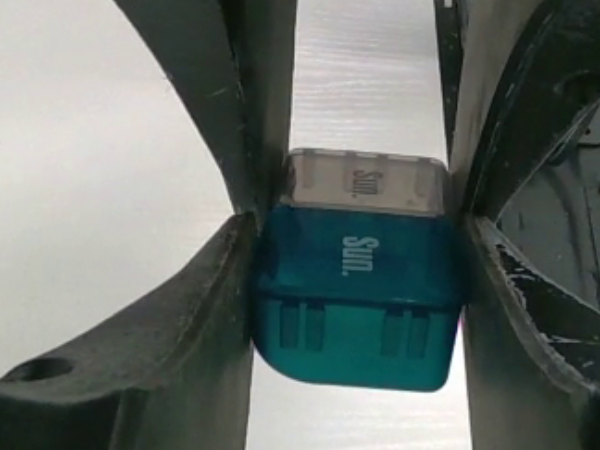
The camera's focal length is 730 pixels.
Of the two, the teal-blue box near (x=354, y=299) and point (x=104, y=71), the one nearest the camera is the teal-blue box near (x=354, y=299).
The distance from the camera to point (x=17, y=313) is 15.7 inches.
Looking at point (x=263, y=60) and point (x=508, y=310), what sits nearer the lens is point (x=508, y=310).
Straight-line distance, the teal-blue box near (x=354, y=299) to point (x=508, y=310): 1.7 inches.
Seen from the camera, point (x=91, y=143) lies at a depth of 17.1 inches.
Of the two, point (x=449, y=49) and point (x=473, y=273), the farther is point (x=449, y=49).
